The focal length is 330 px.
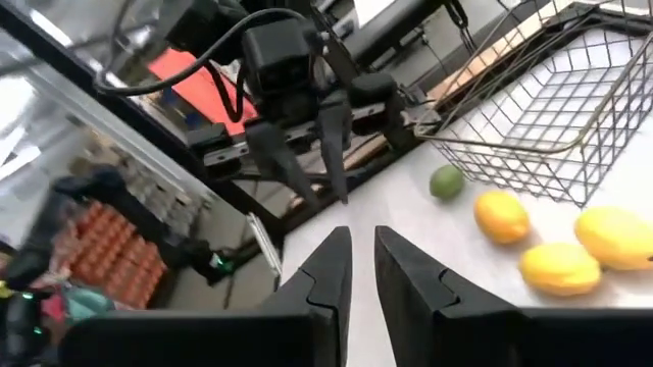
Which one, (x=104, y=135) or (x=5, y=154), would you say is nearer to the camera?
(x=5, y=154)

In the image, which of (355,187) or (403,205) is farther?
(355,187)

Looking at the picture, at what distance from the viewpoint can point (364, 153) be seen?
0.772 metres

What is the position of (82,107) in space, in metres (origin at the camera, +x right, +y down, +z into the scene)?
(-2.848, -0.894, 3.760)

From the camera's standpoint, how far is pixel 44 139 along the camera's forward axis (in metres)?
3.664

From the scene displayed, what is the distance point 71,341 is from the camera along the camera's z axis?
0.036 m

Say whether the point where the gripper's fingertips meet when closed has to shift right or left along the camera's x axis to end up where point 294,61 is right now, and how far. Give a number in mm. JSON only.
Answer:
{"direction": "left", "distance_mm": 37}

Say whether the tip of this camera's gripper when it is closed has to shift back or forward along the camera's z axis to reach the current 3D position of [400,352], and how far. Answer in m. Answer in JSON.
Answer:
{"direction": "back", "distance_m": 0.030}

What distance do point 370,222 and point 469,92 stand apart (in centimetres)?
33.2

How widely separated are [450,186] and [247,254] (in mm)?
569

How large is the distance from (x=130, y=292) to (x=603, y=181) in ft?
12.345

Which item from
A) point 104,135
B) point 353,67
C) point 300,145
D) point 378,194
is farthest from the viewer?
point 104,135

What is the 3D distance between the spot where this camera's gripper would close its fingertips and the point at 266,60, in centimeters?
17.9

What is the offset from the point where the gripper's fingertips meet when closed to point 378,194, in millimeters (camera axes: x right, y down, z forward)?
(88, 0, 572)

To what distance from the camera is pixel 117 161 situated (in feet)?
13.080

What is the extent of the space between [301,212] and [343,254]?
0.729 meters

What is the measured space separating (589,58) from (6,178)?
454.1 cm

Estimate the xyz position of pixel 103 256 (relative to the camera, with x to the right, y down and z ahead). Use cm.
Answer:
(-223.8, 70.2, 323.8)

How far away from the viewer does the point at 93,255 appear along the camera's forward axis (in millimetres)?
3171

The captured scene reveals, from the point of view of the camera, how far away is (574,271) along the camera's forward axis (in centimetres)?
30.1

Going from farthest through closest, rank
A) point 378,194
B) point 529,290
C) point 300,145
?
point 378,194 > point 529,290 > point 300,145

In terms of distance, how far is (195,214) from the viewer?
4014 millimetres

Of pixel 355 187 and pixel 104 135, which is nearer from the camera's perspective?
pixel 355 187

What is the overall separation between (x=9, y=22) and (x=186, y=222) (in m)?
3.601

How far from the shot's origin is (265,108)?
10.93 inches

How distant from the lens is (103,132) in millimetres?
3916

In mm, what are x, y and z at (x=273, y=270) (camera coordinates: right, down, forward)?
(-124, 188, 729)
